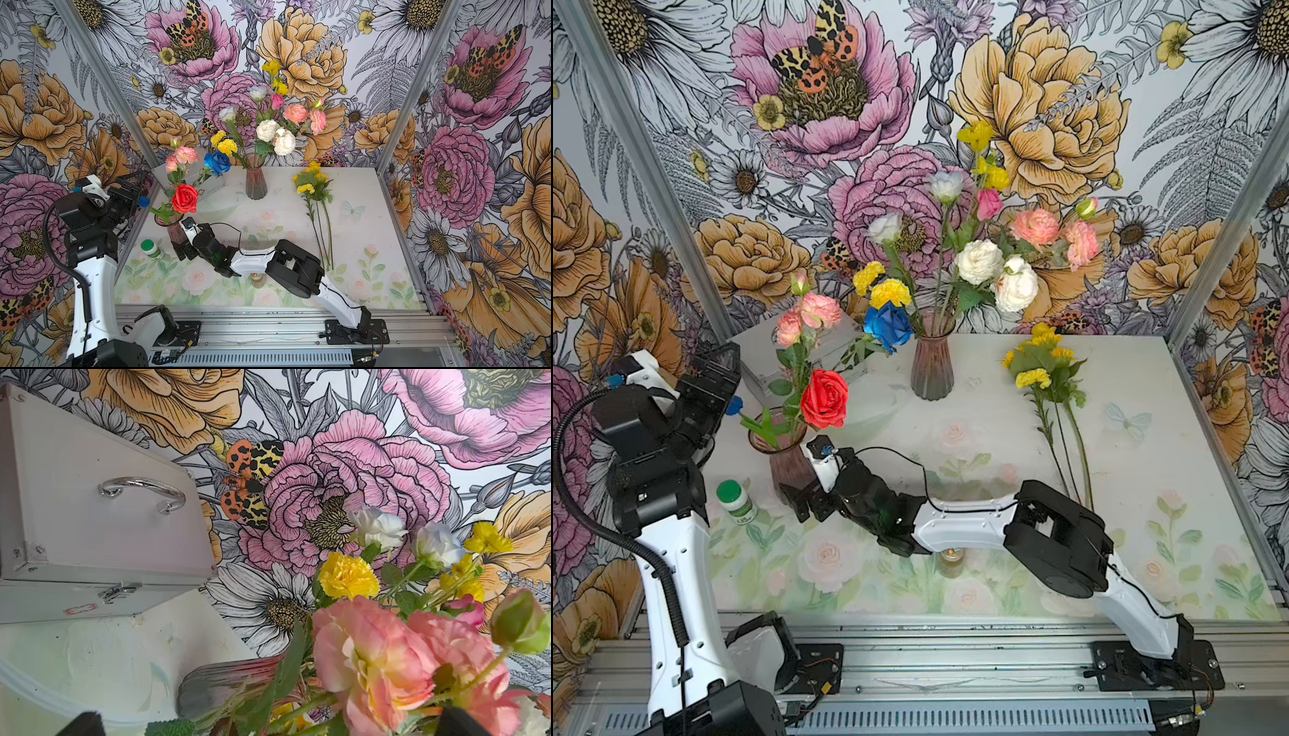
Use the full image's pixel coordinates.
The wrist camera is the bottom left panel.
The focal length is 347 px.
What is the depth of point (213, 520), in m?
0.602
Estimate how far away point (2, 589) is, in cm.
27.6
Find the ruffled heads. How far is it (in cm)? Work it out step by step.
Pixel: (346, 575)
Opposite edges: (319, 576), (374, 574)
Size in pixels = √((374 - 319)² + (576 - 574)²) = 55 px
True size ≈ 6.4 cm
Depth = focal length × true size / size in pixels = 347 × 6.4 / 55 = 40.4 cm
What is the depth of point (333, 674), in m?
0.177
